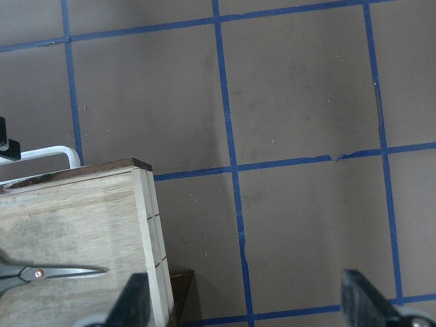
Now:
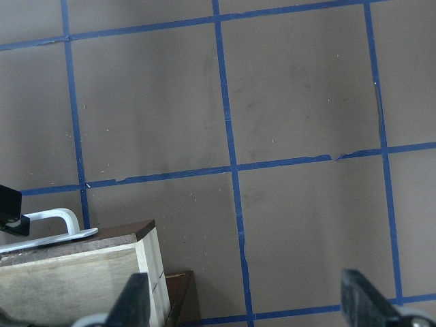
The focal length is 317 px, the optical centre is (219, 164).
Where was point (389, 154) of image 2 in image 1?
[389, 155]
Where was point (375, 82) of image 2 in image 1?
[374, 83]
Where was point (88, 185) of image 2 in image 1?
hidden
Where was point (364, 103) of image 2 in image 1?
[363, 104]
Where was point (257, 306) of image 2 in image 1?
[257, 307]
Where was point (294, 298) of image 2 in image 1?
[295, 299]
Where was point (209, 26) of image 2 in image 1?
[209, 27]
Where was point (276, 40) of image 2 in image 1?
[276, 41]
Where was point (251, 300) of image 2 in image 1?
[252, 300]
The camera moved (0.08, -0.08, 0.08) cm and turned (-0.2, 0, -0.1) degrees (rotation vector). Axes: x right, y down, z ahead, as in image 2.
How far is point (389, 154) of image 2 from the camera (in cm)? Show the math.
Same point in image 1: (389, 155)
Lens distortion: small
Corrected for the turn = (389, 155) rotated by (0.2, 0, 0.1) degrees = (389, 154)
Disparity in x = 389 − 389 = 0 px, too small to triangulate
Depth ≈ 49.2 cm
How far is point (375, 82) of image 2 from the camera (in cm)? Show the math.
Same point in image 1: (374, 83)
Lens distortion: small
Corrected for the turn = (374, 83) rotated by (0.2, 0, 0.1) degrees = (374, 82)
Disparity in x = 374 − 375 = -1 px, too small to triangulate
Depth ≈ 49.2 cm
